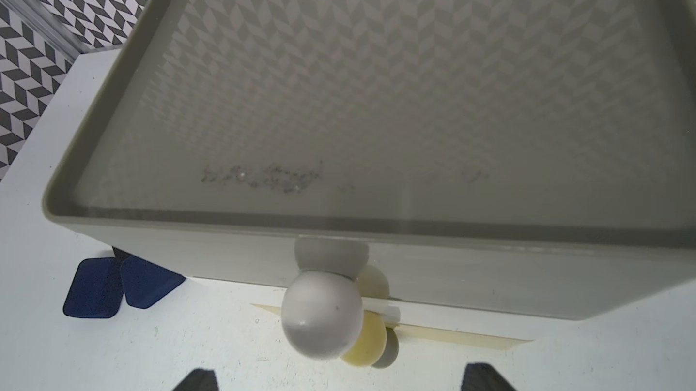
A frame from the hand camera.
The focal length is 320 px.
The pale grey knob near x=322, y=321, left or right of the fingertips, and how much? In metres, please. 0.004 m left
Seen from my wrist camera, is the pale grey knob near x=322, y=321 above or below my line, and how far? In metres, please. 0.007 m up
